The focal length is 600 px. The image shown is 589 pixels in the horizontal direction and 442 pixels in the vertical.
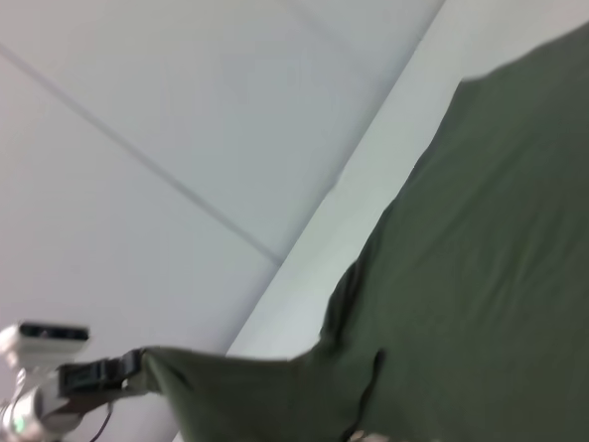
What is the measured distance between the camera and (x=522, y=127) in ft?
1.99

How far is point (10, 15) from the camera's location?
0.88 m

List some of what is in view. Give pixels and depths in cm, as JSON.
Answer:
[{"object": "shirt", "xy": [486, 276], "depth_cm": 49.9}]

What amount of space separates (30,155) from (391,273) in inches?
22.39

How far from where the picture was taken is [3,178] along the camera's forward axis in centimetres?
87.1

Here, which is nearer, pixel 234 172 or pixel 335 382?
pixel 335 382

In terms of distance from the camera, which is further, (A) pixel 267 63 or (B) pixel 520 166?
(A) pixel 267 63

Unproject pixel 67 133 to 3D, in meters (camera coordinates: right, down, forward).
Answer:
(-0.341, -0.131, 0.907)

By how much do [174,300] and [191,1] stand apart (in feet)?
1.60

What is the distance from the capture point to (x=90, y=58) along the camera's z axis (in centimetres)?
92.6

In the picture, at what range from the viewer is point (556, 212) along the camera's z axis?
476mm

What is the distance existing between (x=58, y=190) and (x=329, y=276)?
0.43 metres

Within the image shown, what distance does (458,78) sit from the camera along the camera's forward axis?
0.85m

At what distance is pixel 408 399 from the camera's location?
48.1 cm

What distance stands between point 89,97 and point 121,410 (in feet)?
1.56

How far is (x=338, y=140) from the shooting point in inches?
42.31

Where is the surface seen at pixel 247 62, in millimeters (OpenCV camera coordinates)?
(-79, -270, 1023)

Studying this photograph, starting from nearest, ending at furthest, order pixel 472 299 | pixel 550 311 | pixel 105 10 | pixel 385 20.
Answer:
pixel 550 311 → pixel 472 299 → pixel 105 10 → pixel 385 20
